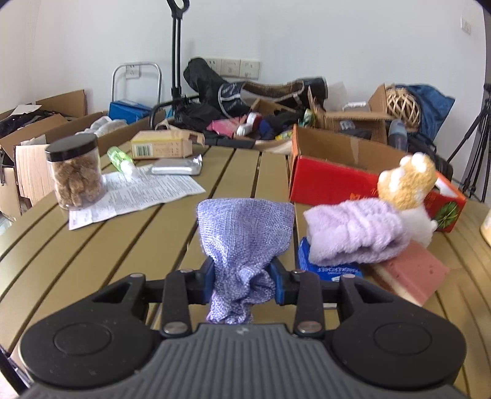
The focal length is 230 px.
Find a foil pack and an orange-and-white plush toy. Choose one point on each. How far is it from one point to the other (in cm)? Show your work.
Foil pack: at (176, 167), depth ≈ 38.7 cm
Orange-and-white plush toy: at (405, 181), depth ≈ 22.6 cm
Difference in the image plane ≈ 31.6 cm
Depth difference = 38.7 - 22.6 = 16.1 cm
Total distance = √(difference in the image plane² + depth difference²) = √(31.6² + 16.1²) = 35.5 cm
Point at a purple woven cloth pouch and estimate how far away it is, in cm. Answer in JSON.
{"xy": [244, 233], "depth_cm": 13.8}
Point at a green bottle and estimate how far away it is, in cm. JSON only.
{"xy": [120, 156], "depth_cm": 37.5}
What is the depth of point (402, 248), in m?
0.175
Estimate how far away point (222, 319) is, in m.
0.123
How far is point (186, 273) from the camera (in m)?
0.098
